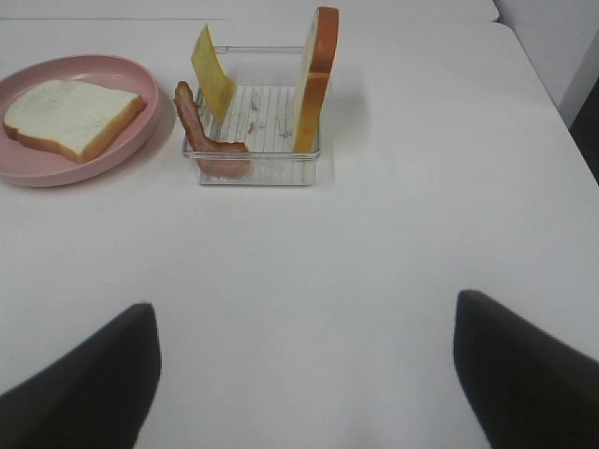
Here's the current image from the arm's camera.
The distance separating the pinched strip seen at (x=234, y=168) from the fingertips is 14 in.
